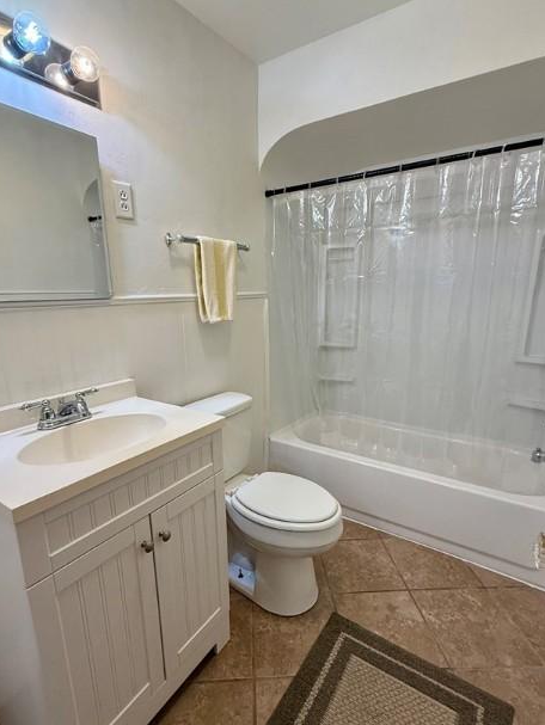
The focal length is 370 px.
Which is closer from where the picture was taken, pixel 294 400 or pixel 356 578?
pixel 356 578

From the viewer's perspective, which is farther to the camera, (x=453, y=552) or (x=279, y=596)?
(x=453, y=552)

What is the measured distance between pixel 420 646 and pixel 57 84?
2.21 m

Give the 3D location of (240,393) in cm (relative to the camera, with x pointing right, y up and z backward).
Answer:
(-17, -17, -197)

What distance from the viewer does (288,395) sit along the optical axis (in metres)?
2.46

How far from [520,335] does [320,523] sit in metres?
1.38

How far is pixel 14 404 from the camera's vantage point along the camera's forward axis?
110cm

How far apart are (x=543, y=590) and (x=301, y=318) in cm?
176

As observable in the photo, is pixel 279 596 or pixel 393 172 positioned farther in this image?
pixel 393 172

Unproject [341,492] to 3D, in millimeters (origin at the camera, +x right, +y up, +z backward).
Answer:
(385, -740, -2082)

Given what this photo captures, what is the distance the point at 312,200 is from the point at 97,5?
121cm

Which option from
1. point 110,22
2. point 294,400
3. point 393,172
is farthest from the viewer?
point 294,400

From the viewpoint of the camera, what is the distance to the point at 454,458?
2.11 metres

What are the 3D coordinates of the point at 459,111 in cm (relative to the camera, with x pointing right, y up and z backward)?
(78, 104, -164)

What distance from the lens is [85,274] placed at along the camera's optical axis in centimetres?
127

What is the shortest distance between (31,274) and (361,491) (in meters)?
1.79

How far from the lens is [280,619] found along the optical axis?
1438mm

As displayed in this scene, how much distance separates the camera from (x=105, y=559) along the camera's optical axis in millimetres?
852

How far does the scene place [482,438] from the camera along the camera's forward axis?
6.72 ft

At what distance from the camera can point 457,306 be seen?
1.99m

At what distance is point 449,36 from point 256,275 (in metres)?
1.22

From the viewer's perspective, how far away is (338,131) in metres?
1.83

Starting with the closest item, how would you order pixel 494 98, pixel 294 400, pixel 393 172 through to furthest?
pixel 494 98
pixel 393 172
pixel 294 400
